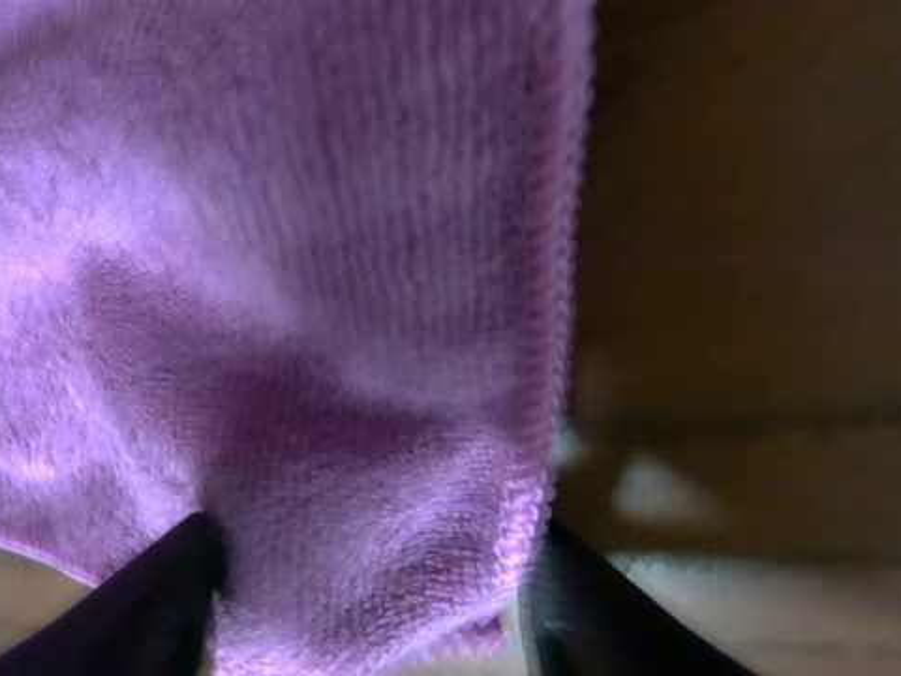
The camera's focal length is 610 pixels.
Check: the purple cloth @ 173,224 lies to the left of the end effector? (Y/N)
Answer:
Y
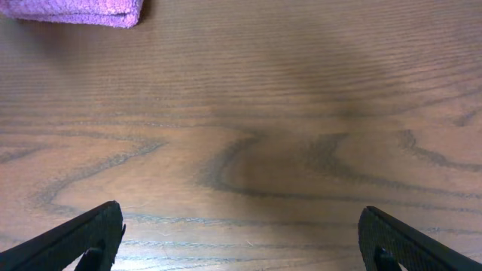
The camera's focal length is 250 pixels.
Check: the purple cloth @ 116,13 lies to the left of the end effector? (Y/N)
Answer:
Y
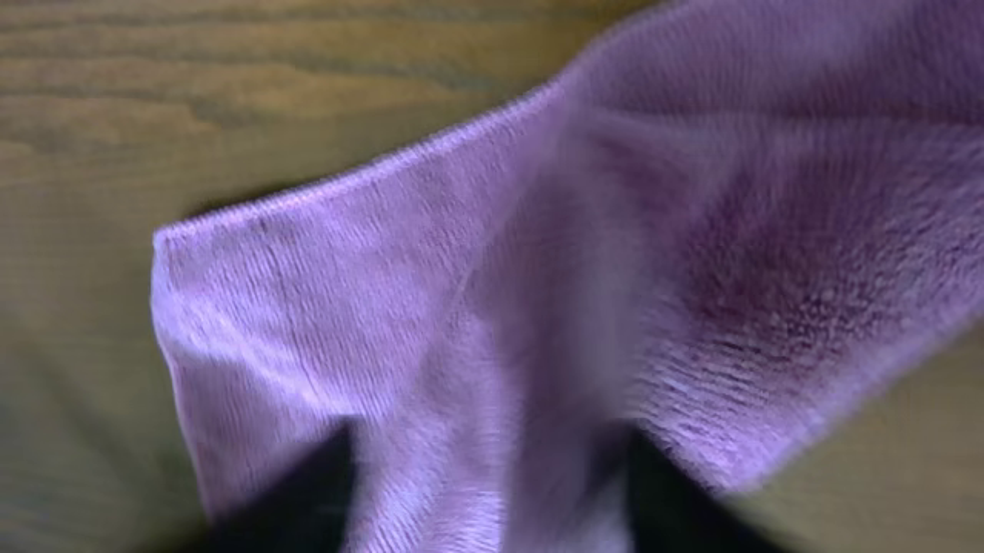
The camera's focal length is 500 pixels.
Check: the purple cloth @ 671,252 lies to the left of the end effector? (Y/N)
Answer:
N
